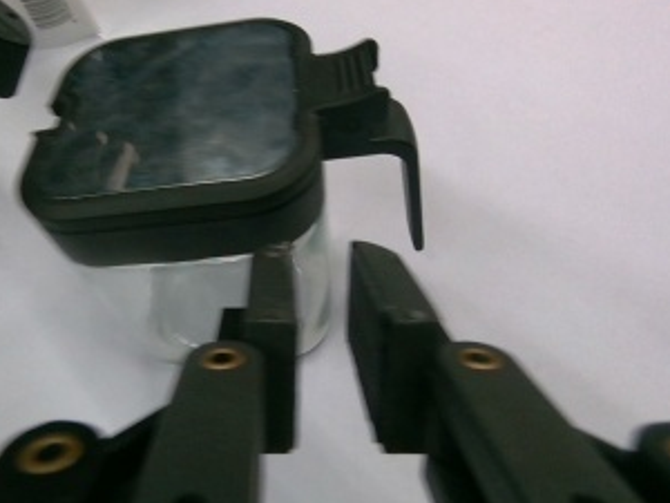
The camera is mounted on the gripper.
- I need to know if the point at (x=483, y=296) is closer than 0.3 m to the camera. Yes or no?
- Yes
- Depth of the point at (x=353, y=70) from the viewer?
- Around 0.115 m
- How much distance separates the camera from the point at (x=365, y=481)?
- Around 0.147 m
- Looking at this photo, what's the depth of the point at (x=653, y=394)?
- Around 0.161 m
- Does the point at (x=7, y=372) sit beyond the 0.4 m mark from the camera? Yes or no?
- No
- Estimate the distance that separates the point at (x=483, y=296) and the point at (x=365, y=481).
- Around 0.079 m
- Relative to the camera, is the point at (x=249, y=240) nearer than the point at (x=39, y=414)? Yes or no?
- Yes
